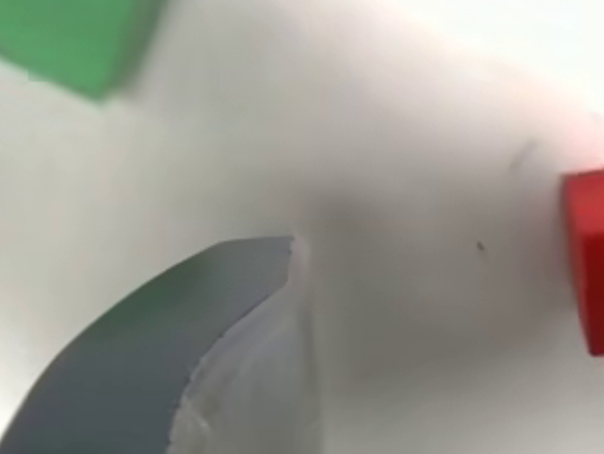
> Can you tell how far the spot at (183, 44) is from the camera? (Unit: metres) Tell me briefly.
0.250 metres.
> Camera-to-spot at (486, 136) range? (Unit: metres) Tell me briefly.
Roughly 0.252 metres.
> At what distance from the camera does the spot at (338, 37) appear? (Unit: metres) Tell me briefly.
0.244 metres, roughly.
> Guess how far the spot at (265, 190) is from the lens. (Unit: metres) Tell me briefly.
Approximately 0.268 metres.
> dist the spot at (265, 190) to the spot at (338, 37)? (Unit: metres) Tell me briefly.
Roughly 0.053 metres in a straight line.
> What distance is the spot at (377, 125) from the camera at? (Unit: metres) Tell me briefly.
Maybe 0.254 metres.
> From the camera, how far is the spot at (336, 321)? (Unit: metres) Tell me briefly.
That's 0.287 metres.
